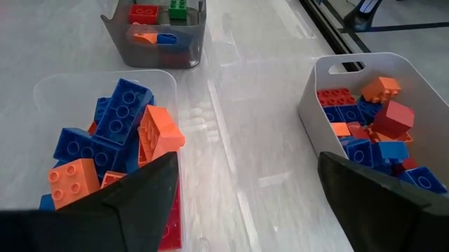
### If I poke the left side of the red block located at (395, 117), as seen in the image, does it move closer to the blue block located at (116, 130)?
no

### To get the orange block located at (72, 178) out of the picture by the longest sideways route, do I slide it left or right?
right

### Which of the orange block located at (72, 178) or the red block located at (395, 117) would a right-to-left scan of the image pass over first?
the red block

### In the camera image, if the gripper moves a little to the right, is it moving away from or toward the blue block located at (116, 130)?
away from

